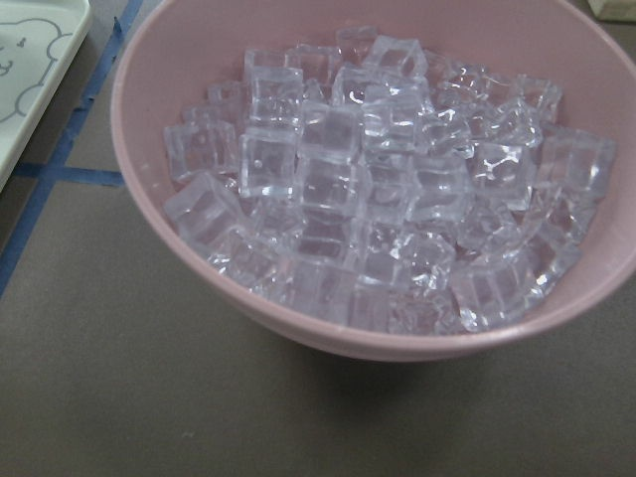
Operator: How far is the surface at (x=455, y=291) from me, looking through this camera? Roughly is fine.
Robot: That's 170 mm.
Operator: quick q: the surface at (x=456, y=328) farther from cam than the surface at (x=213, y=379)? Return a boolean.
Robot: false
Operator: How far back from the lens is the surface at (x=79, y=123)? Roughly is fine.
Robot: The depth is 281 mm.
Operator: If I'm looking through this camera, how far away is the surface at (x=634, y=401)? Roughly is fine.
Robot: Close to 211 mm.
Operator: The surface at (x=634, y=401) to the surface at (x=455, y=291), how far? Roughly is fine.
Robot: ~118 mm
